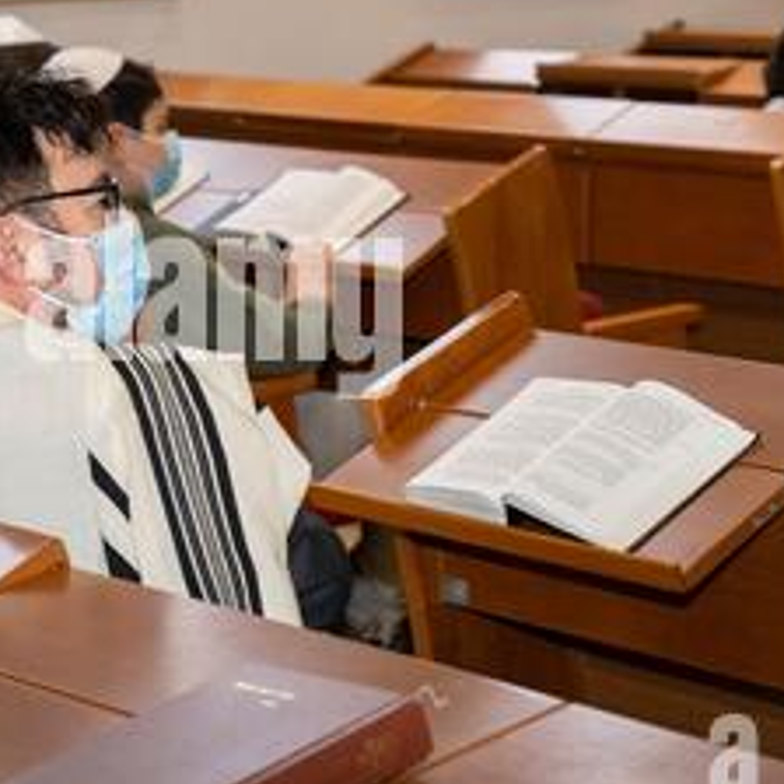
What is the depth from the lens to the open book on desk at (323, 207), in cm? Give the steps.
Edge pixels: (217, 230), (406, 195)
True size across the line of sight ≈ 40.0 cm
Size in pixels = √((406 - 217)² + (230 - 195)²) = 192 px
Focal length ≈ 2120 px
Depth = focal length · true size / size in pixels = 2120 · 40.0 / 192 = 441.7 cm
